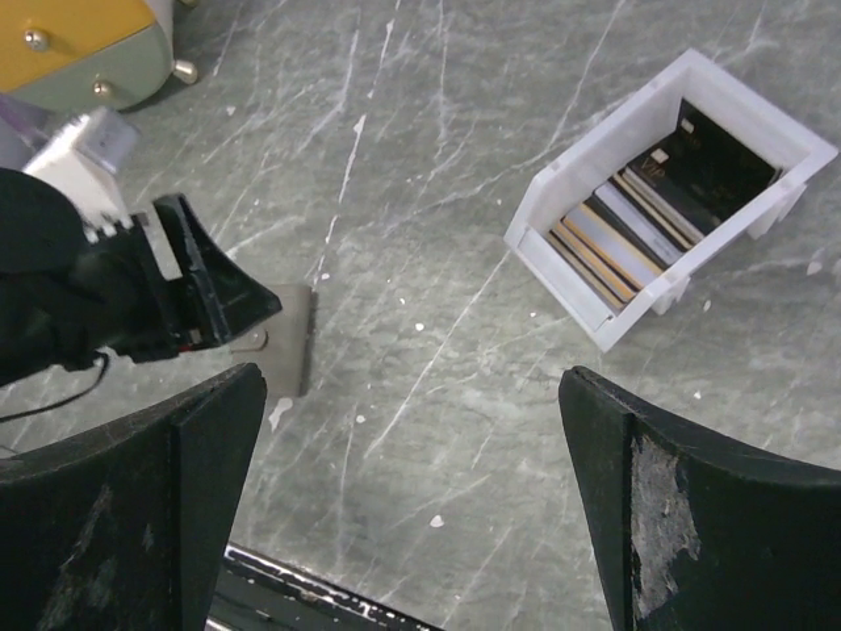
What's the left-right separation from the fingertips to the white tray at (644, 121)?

Maybe 0.16 m to the right.

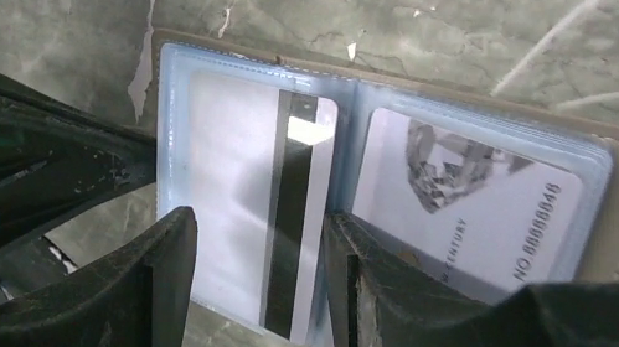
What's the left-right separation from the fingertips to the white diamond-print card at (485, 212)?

Maybe 0.05 m to the right.

